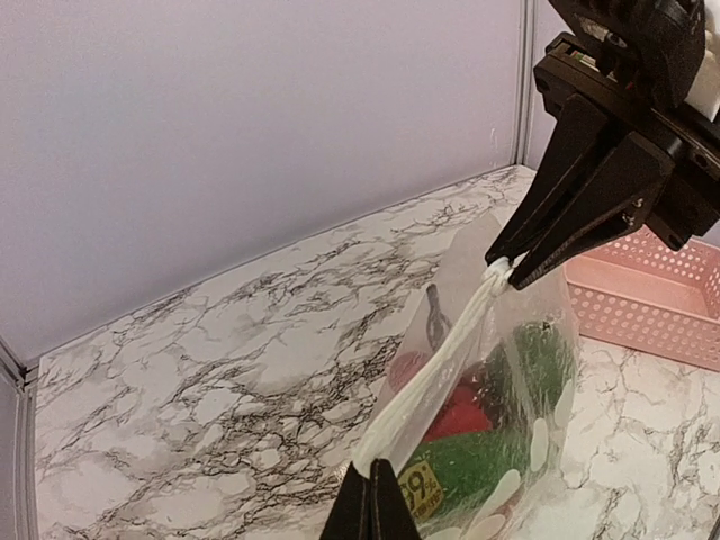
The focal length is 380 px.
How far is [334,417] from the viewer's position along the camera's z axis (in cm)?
37.4

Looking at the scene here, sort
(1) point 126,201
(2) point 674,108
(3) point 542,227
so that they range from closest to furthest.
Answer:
(2) point 674,108
(3) point 542,227
(1) point 126,201

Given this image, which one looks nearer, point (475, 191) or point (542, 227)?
point (542, 227)

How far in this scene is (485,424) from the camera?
0.475 feet

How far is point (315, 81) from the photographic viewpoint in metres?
0.550

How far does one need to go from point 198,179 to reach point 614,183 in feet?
1.790

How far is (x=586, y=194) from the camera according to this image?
122 mm

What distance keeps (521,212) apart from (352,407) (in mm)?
301

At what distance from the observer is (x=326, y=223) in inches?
27.35

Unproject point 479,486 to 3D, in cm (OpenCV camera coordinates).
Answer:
(4.7, 8.7, 13.7)

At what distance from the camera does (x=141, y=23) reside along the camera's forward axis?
36.4cm

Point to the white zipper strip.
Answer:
[439,359]

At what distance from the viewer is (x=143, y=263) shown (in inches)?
20.76

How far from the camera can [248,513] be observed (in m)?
0.290

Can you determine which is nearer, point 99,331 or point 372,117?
point 99,331

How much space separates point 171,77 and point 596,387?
2.195 feet

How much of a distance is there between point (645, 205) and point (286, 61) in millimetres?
543

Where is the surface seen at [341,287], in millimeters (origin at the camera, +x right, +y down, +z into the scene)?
(-36, 14, 542)
